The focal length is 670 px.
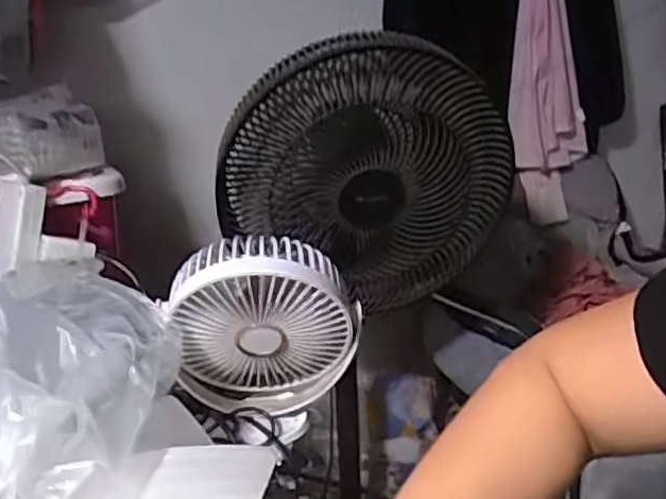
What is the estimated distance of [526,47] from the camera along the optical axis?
1.436 metres

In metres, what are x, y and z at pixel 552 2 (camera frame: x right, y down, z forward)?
(0.464, -0.521, 1.413)

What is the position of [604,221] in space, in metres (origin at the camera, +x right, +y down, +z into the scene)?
(0.693, -0.072, 1.705)

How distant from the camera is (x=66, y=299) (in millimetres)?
556

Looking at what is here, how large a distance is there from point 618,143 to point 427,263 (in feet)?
3.173

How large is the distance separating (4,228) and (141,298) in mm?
326

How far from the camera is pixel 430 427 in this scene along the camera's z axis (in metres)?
1.392

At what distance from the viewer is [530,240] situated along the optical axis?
5.379 feet

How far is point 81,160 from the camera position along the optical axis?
0.931m

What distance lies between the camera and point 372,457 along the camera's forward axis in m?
1.462

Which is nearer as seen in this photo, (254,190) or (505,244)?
(254,190)

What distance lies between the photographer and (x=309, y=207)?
0.997 meters

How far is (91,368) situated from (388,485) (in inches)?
43.11

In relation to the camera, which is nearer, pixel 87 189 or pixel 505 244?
pixel 87 189

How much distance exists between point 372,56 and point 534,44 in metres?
0.702

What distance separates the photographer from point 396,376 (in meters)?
1.473

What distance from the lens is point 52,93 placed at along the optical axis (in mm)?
867

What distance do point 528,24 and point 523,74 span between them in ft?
0.337

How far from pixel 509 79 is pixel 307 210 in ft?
2.225

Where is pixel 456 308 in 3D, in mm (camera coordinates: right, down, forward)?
(240, 115, 1311)

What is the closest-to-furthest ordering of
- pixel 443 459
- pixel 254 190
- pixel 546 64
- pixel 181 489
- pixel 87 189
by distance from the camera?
1. pixel 443 459
2. pixel 181 489
3. pixel 87 189
4. pixel 254 190
5. pixel 546 64

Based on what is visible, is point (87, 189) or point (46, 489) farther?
point (87, 189)

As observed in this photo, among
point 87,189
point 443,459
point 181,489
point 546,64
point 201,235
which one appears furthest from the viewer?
point 201,235
